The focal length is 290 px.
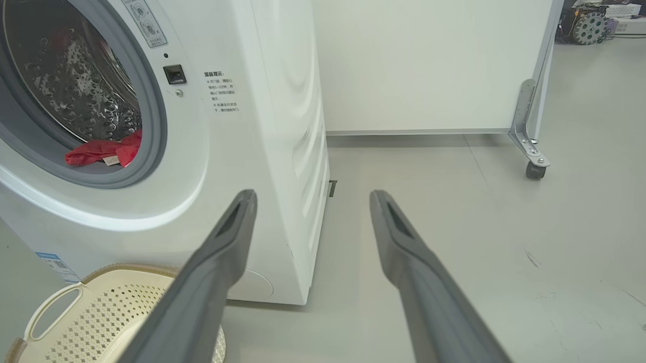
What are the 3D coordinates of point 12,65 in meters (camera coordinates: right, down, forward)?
(-0.484, -0.184, 0.395)

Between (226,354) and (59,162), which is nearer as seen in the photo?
(59,162)

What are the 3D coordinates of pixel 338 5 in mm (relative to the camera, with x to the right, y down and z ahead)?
(36, -459, 763)

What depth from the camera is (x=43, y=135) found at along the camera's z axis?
41.9 cm

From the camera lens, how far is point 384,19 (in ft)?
2.529

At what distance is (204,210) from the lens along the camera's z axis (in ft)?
1.295

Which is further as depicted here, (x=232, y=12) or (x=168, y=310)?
(x=232, y=12)

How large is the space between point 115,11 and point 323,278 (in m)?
0.542

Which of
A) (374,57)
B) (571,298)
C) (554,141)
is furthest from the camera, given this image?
(554,141)

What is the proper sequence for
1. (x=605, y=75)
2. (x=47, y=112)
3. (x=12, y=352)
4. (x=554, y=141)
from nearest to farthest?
(x=12, y=352) → (x=47, y=112) → (x=554, y=141) → (x=605, y=75)

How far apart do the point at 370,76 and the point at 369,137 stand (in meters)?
0.279

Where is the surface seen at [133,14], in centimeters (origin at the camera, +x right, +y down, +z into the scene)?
(-19.3, -17.1, 27.8)

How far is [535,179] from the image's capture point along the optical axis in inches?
31.75

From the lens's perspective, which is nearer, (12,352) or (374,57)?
(12,352)

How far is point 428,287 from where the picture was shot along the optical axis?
73 mm

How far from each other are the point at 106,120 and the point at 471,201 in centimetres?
89.0

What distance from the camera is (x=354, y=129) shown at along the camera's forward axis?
95.5 cm

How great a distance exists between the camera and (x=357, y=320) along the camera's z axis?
52.1 centimetres

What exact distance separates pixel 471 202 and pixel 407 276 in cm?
76.7

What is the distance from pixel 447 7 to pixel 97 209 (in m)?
0.886

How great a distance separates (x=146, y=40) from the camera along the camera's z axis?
0.955ft

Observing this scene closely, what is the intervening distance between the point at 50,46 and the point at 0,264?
627 millimetres

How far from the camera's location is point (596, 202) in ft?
2.344
